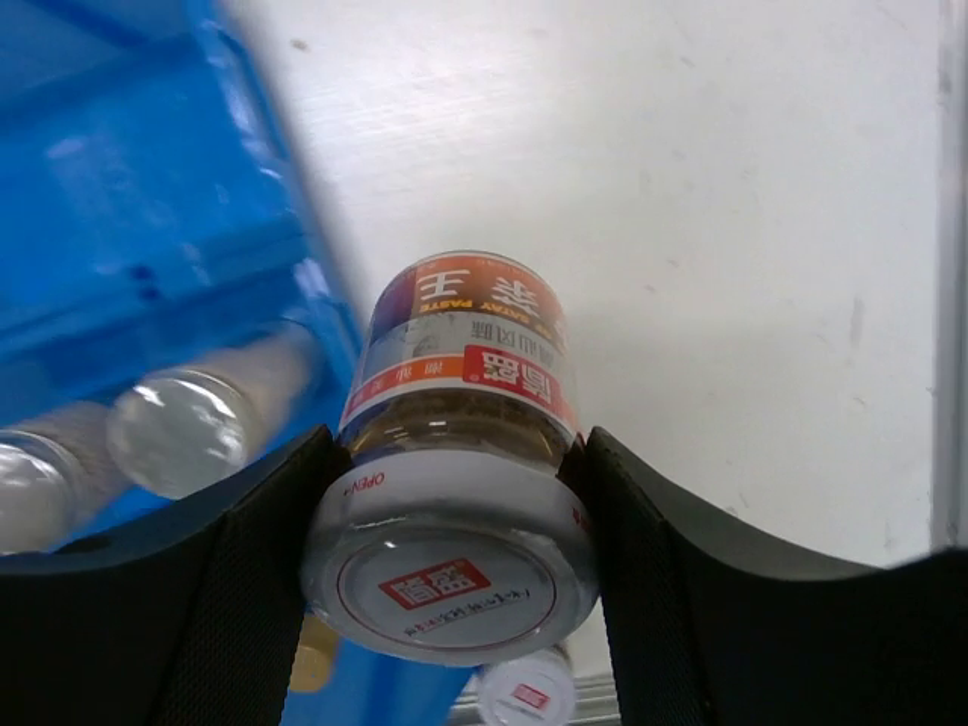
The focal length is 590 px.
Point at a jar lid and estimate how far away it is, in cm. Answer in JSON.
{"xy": [525, 691], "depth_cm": 35.8}
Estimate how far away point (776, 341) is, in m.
0.400
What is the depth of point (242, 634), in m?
0.091
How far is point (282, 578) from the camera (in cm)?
10.8
